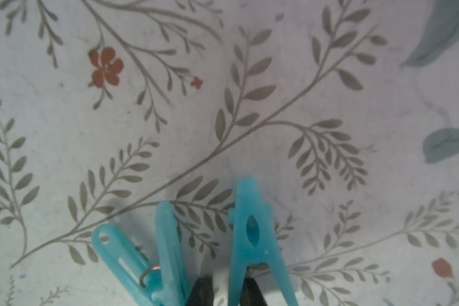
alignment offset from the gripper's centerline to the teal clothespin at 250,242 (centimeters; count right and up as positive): 0.9, 2.4
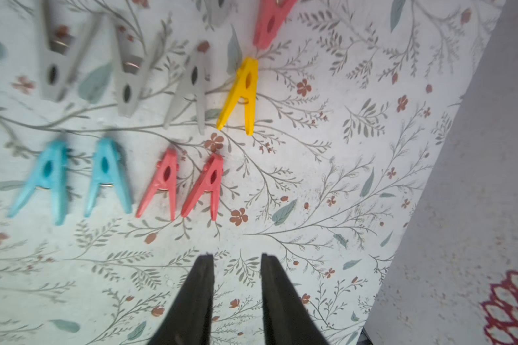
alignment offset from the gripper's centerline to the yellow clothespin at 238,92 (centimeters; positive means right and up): 0.0, 4.6
